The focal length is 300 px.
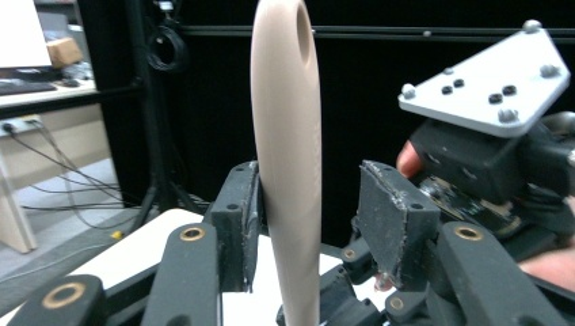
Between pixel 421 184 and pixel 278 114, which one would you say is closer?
pixel 278 114

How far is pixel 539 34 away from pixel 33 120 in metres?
1.738

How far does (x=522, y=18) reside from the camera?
806 mm

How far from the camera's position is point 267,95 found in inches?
3.37

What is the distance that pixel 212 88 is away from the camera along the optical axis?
1.277 metres

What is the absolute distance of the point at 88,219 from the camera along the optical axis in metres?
1.686

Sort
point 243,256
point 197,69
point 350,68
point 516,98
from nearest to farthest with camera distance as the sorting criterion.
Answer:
point 243,256 → point 516,98 → point 350,68 → point 197,69

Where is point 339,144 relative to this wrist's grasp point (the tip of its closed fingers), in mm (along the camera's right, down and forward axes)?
(191, -79, 1010)

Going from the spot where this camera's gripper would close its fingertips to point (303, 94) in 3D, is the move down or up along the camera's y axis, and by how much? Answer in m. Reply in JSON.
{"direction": "up", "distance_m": 0.028}

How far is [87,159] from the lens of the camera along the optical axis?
5.192ft

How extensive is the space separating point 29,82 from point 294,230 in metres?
1.989

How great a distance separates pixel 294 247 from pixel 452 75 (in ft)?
0.394

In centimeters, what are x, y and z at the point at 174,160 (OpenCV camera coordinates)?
(-56.9, -1.3, 148.3)

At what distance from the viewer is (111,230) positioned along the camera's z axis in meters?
1.607

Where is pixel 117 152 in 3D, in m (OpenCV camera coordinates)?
(-0.802, -0.051, 1.384)

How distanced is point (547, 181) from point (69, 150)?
182.9 cm

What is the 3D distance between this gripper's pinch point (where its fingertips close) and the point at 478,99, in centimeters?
8.6

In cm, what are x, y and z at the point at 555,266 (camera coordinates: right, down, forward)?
(11.4, 4.4, 12.5)

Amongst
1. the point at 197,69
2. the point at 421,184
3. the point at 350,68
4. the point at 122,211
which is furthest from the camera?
the point at 122,211

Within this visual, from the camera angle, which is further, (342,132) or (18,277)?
(18,277)

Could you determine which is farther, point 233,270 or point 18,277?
point 18,277

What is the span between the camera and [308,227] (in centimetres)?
10.6

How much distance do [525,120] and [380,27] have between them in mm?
935

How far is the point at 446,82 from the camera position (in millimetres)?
150

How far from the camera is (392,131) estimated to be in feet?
3.367

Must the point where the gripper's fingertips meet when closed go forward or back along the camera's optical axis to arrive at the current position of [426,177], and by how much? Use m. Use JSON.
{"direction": "forward", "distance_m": 0.058}

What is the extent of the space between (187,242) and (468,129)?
5.23 inches
